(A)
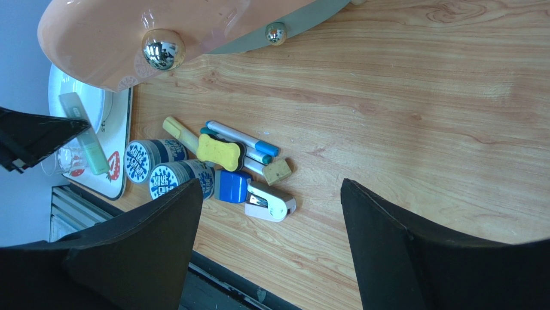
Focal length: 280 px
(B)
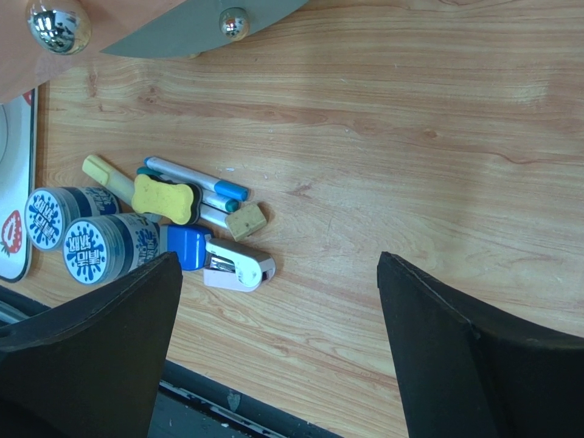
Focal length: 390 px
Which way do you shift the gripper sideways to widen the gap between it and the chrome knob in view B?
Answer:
Right.
